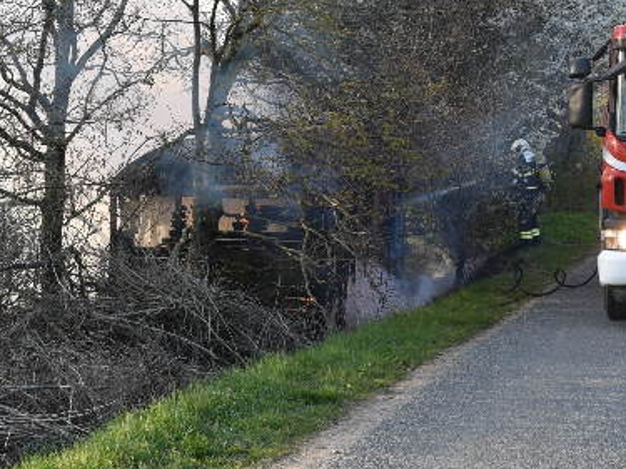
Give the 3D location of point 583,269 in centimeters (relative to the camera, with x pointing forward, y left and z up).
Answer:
(1868, -416, -54)

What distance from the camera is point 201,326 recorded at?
13.2 metres

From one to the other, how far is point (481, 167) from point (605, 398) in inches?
403

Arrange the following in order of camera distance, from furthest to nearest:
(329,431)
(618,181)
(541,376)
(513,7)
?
(513,7), (618,181), (541,376), (329,431)

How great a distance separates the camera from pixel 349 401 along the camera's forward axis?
329 inches

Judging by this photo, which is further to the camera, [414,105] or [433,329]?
[414,105]

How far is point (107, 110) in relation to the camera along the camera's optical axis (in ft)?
44.4

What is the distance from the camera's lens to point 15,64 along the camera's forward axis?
13434 millimetres

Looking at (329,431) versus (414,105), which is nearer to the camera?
(329,431)

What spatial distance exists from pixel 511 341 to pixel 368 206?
13.2 ft

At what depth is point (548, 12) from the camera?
29347mm

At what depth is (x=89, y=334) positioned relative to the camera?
1293cm

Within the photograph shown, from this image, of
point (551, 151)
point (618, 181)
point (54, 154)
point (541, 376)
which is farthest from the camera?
point (551, 151)

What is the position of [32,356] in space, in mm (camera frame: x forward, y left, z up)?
(11096, 2524, -1095)

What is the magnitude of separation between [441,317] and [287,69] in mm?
3413

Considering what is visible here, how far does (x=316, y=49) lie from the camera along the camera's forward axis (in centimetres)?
1399

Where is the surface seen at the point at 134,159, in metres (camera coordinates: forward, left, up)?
(13.58, 1.98, 0.84)

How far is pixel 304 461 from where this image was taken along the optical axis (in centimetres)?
655

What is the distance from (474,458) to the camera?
6.38 metres

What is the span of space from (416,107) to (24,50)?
15.4ft

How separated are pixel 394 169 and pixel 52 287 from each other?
4233 millimetres

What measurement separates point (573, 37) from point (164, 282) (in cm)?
2377

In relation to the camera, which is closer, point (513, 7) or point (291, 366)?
point (291, 366)
